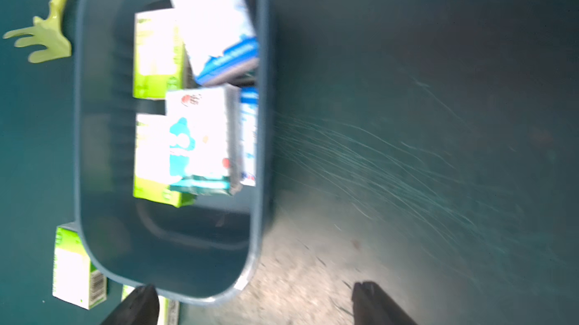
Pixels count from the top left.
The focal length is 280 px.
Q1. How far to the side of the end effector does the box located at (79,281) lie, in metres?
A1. left: 0.177

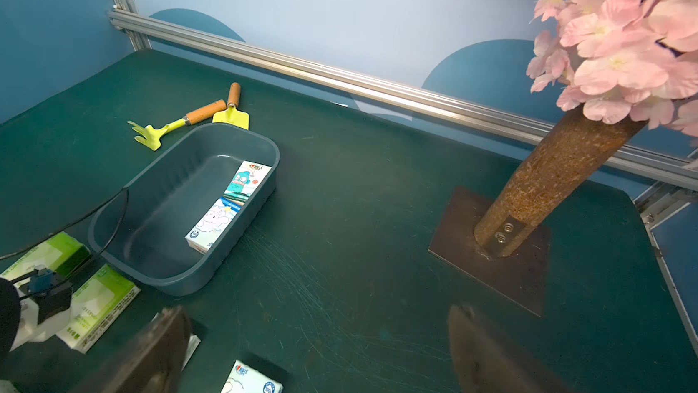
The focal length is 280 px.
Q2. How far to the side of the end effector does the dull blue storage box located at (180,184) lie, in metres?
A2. left: 0.216

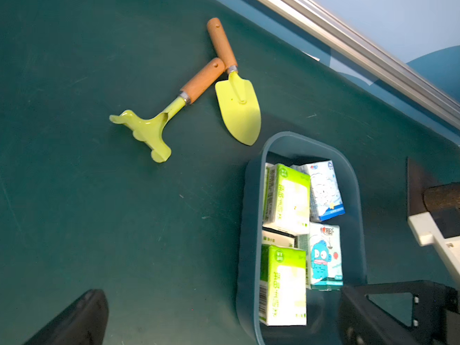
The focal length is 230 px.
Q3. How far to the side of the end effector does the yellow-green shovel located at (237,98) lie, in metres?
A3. right: 0.021

